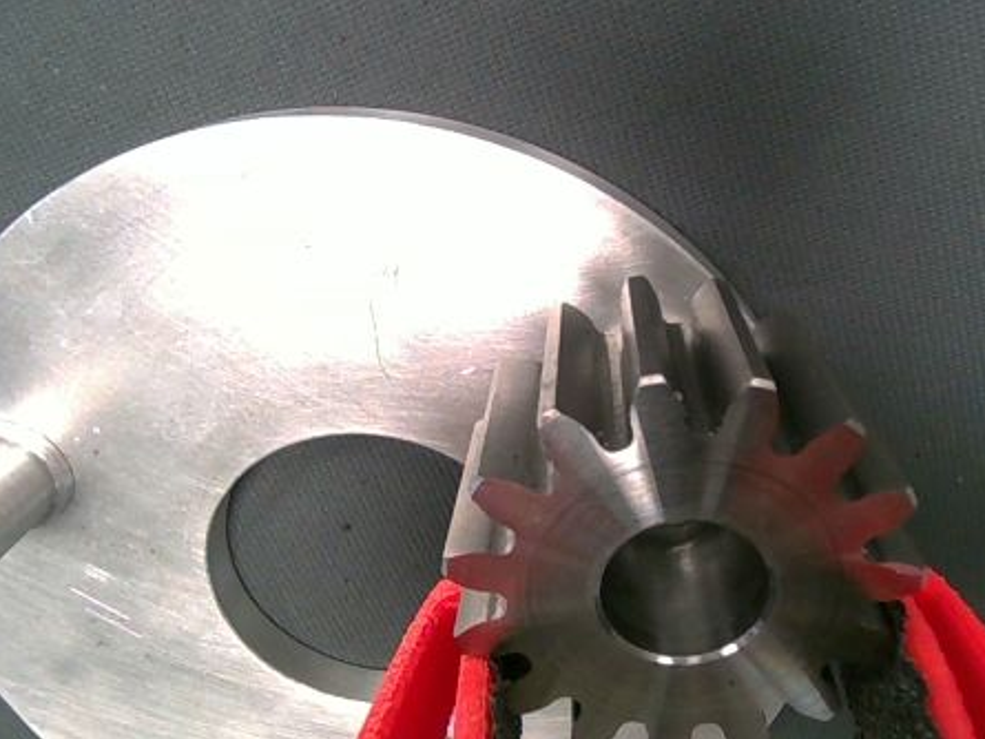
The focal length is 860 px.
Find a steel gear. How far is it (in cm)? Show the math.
Pixel: (667, 571)
Endpoints: (498, 368), (828, 714)
Apparent size = sqrt((828 - 498)^2 + (714 - 368)^2) = 478 px
Actual size ≈ 4.9 cm
Depth = focal length * actual size / apparent size = 860 * 4.9 / 478 = 8.8 cm
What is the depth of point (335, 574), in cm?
13.7
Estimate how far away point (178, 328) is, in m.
0.114
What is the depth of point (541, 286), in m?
0.112
